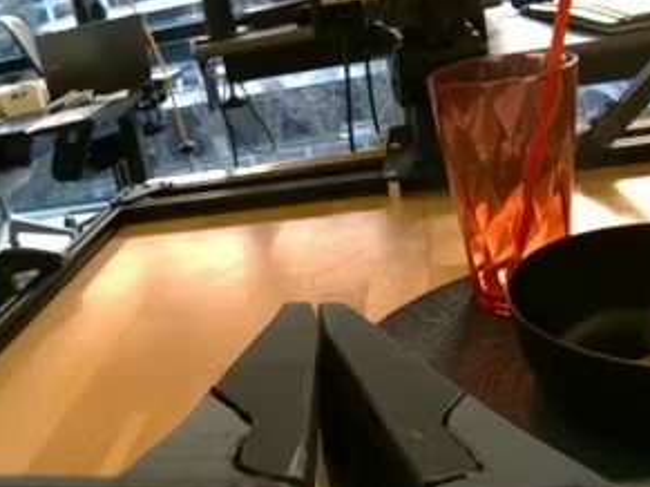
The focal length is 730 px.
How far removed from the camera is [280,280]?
0.61 meters

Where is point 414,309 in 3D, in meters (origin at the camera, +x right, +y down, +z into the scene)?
(0.061, 0.046, 0.523)

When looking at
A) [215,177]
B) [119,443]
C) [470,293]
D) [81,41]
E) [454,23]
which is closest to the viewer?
[119,443]

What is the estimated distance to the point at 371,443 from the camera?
0.244ft

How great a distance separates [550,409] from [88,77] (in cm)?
208.8

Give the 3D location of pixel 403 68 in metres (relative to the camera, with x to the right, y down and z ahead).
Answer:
(0.074, -0.172, 0.710)

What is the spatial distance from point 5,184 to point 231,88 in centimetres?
208.9

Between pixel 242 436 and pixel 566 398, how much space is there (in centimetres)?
34.3

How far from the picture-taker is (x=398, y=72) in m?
0.72

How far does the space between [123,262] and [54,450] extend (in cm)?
29.4

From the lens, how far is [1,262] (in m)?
0.66

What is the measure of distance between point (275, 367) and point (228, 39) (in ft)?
3.47

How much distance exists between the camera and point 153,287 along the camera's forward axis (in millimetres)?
637

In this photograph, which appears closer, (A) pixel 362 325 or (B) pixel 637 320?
(A) pixel 362 325

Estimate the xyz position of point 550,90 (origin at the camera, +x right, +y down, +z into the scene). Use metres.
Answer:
(0.130, -0.090, 0.433)

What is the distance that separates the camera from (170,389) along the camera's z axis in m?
0.47

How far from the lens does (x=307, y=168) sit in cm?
82.8

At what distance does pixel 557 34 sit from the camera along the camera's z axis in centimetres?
41.9

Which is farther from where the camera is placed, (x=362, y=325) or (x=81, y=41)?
(x=81, y=41)

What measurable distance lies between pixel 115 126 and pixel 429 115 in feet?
5.72

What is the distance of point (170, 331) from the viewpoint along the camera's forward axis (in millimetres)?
553

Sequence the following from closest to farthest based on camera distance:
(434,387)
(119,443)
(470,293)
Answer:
(434,387) → (119,443) → (470,293)
